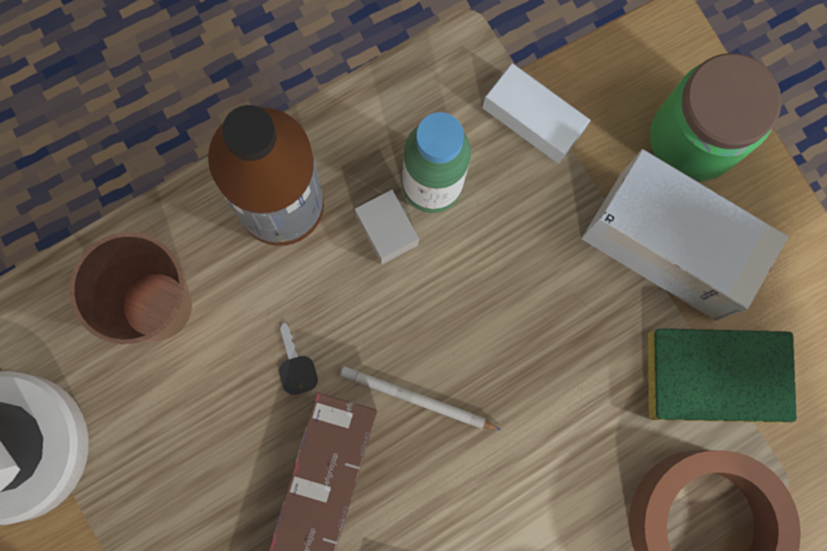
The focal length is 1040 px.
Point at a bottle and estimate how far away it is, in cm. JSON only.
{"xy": [267, 174], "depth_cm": 62.9}
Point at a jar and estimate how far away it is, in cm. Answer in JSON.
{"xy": [716, 116], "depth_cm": 70.3}
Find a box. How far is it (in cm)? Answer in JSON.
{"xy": [535, 113], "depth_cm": 76.9}
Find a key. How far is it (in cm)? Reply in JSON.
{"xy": [295, 368], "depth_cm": 75.8}
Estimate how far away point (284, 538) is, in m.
0.71
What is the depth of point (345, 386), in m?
0.76
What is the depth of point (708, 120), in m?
0.70
